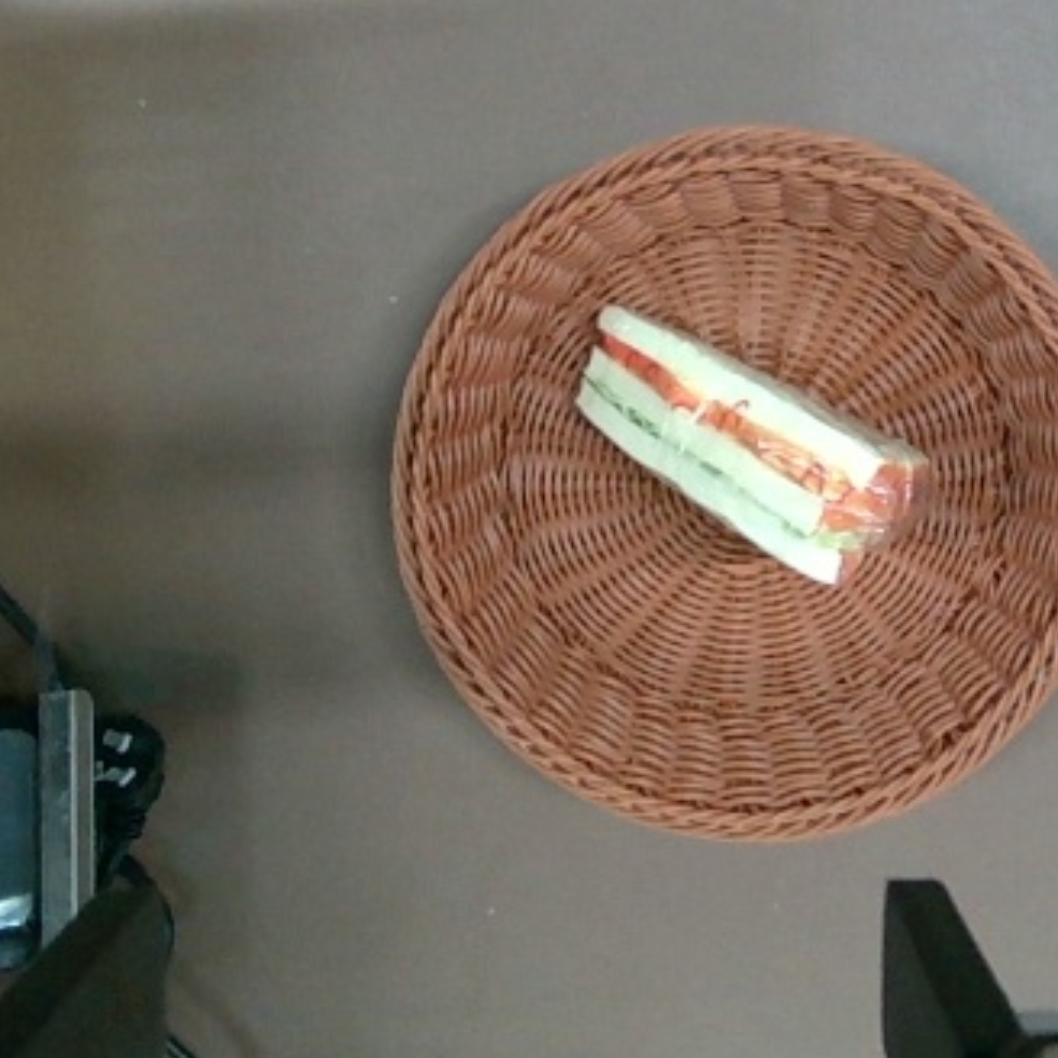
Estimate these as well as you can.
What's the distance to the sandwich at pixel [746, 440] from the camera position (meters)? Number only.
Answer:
0.452
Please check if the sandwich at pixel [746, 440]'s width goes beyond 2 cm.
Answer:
yes
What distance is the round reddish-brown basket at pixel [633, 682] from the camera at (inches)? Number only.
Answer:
22.0
